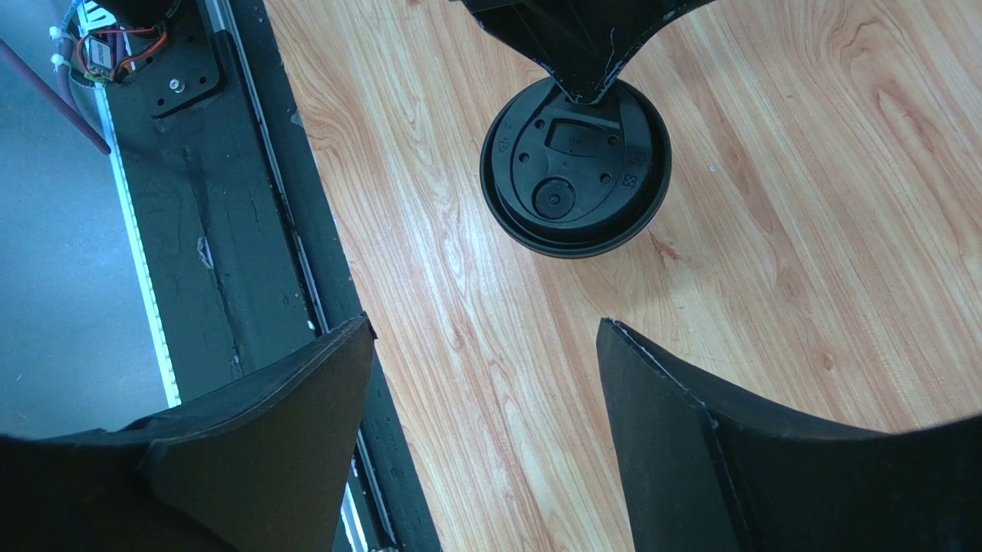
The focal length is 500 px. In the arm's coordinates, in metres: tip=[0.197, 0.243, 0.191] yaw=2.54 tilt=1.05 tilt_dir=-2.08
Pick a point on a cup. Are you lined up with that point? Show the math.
Cup: at (575, 174)
Where the gripper would land if lowered straight down: (531, 342)
Offset right in the picture ~ 0.031 m
Offset up in the picture ~ 0.071 m
Picture right, in the arm's axes = (cos(yaw), sin(yaw)) = (cos(2.54), sin(2.54)) = (-0.824, 0.566)
Picture up, in the arm's axes = (-sin(yaw), cos(yaw)) = (-0.566, -0.824)
Move = offset right * picture right + offset up * picture up = 0.031 * (-0.824, 0.566) + 0.071 * (-0.566, -0.824) = (-0.066, -0.041) m
Goal = tip + move = (0.197, 0.243) + (-0.066, -0.041) = (0.131, 0.202) m
Distance to move = sqrt((-0.066)**2 + (-0.041)**2) = 0.078 m
Lined up (within 0.02 m)? 0.078 >= 0.02, so no
